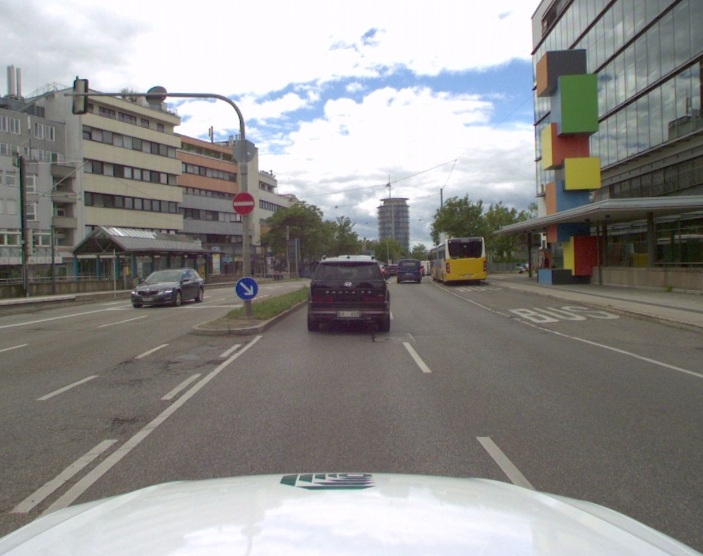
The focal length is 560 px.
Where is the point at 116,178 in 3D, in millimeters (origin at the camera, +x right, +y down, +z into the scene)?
(-28969, -12016, 66623)

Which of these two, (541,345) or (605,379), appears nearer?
(605,379)

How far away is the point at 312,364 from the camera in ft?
28.3

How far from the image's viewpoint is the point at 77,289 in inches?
1372

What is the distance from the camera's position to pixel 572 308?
58.5 feet

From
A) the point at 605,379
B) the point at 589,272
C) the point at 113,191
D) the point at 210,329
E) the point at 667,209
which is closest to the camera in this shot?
the point at 605,379

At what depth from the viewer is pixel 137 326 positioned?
1416 centimetres

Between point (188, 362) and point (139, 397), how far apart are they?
2268mm

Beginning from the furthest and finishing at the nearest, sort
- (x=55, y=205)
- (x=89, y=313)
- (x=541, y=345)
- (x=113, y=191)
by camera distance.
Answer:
(x=113, y=191) > (x=55, y=205) > (x=89, y=313) > (x=541, y=345)

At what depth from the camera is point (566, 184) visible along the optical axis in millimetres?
29499

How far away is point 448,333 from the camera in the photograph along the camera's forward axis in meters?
12.7

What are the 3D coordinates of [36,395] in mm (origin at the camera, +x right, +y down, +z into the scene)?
(-3889, 1417, 6707)

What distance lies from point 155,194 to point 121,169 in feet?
20.4

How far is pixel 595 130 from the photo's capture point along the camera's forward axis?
29.0m

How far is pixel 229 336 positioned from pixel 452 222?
44.2 meters

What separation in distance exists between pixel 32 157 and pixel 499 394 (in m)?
65.4

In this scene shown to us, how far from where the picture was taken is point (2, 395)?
6.70m

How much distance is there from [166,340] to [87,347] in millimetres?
1503

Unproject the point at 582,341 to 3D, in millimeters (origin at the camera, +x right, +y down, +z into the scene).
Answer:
(4357, 1194, 11050)

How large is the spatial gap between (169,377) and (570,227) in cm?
2670

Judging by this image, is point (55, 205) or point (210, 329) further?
point (55, 205)

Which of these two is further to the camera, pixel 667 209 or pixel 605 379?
pixel 667 209

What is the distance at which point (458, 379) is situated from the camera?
7556 millimetres
